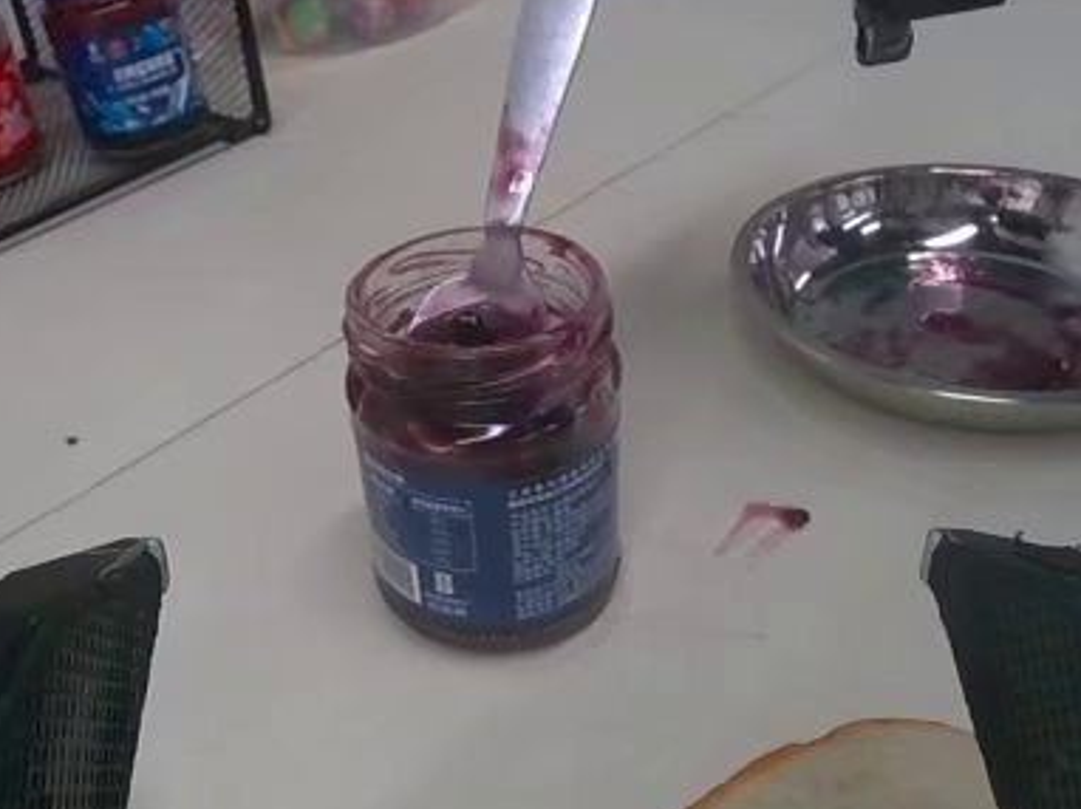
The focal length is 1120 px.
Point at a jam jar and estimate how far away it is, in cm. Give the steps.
Position in the image: (482, 411)
Endpoints: (357, 439), (615, 439)
Size in the image = 615 - 357 = 258 px
True size ~ 5.1 cm
Distance from the camera = focal length * true size / size in the image = 1120 * 5.1 / 258 = 22.1 cm
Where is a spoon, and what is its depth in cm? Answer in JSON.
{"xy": [556, 12], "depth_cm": 22.5}
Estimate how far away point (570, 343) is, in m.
0.21
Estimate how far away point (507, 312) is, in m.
0.21
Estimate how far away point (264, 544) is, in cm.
28.1
